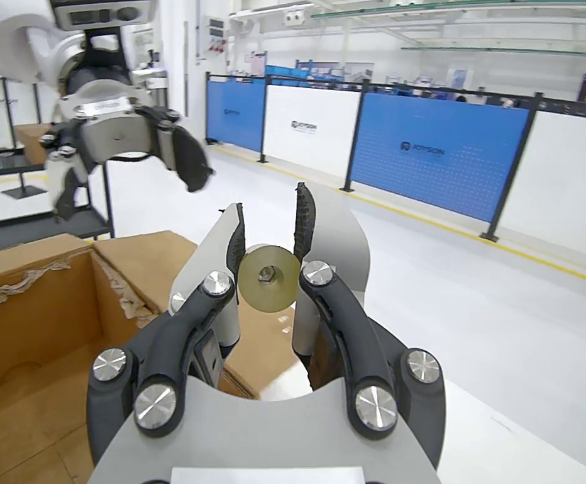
Behind the point at <119, 36>, at a greater camera distance, sits the point at <334, 153>, by 2.96 meters.
The point at <342, 337> is at a depth of 0.08 meters.
Checking the point at <516, 343> against the point at <502, 182>, the farther from the camera turns out to be the point at <502, 182>.
From the viewpoint of this photo, the point at <199, 9> is 3.62 meters away.
The z-distance from the camera to the point at <33, 69> is 0.29 meters.
